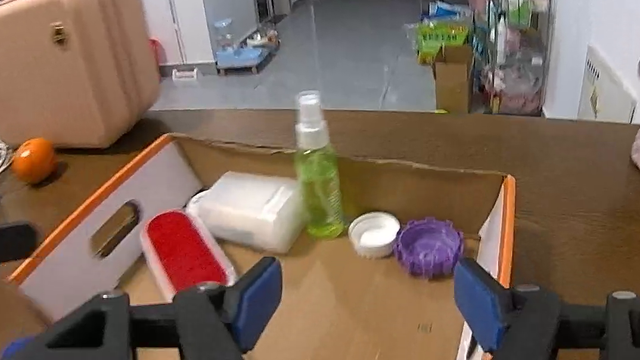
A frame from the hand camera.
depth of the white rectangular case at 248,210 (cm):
35.6
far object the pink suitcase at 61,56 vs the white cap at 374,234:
pink suitcase
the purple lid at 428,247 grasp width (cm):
5.4
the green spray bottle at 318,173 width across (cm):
3.3
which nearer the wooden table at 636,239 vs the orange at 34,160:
wooden table
